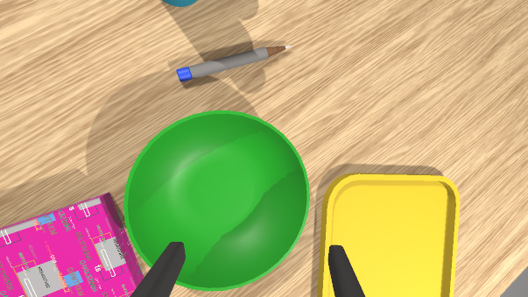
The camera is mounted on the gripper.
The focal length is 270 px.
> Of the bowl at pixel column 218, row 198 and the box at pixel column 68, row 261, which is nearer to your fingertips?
The bowl
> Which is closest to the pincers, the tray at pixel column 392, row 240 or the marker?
The marker
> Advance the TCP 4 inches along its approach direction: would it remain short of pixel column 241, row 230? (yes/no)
Yes
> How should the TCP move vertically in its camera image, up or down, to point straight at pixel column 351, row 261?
Down
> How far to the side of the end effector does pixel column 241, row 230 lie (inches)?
1.2 inches to the left
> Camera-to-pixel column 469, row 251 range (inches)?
About 15.0 inches
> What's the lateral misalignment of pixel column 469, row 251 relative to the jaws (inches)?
11.0 inches to the right
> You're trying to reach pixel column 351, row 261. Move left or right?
Right
